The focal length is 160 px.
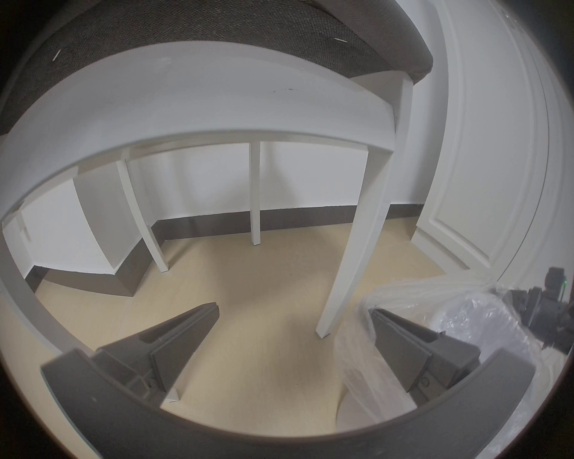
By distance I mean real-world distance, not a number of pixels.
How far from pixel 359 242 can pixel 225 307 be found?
1.117 ft

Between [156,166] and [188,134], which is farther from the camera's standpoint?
[156,166]

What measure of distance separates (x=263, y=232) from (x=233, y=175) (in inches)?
9.70

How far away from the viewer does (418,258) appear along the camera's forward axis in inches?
19.66

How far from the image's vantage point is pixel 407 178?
2.195 feet

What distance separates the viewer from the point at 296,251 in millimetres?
532

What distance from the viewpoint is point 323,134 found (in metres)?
0.07

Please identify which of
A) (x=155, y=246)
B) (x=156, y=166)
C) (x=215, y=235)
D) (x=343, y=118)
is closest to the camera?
(x=343, y=118)

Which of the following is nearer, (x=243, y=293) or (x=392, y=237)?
(x=243, y=293)

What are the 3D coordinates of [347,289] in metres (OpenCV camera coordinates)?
(0.078, 0.078, 0.186)

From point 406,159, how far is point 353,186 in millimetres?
356

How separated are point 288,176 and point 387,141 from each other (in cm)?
47.7

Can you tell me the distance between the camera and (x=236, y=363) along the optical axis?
0.764ft

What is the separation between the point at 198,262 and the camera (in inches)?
18.02

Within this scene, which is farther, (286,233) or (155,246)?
(286,233)

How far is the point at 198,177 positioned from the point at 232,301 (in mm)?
409

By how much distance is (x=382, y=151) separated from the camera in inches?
3.94

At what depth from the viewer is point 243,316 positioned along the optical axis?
0.32m

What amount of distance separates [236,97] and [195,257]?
1.784 ft

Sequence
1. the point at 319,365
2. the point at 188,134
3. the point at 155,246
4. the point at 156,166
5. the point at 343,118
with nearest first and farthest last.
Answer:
1. the point at 188,134
2. the point at 343,118
3. the point at 319,365
4. the point at 155,246
5. the point at 156,166

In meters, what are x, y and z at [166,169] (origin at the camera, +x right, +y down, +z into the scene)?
(-0.408, -0.204, 0.421)

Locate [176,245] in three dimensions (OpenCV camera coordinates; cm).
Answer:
(-42.6, 5.9, 52.1)

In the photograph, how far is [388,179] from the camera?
0.11 m
